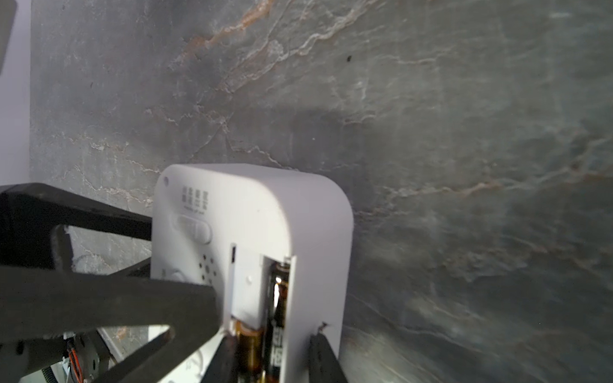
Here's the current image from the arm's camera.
* **the surface at <370, 25> observed depth:** 11.1 cm.
* **camera distance the surface at <357, 76> minus the surface at <577, 203>:** 3.0 cm.
* **closest to lens, the surface at <312, 352> or the surface at <342, 109>:** The surface at <312, 352>.
* **depth of the surface at <323, 213>:** 9.5 cm.
* **depth to the surface at <566, 241>:** 8.7 cm.
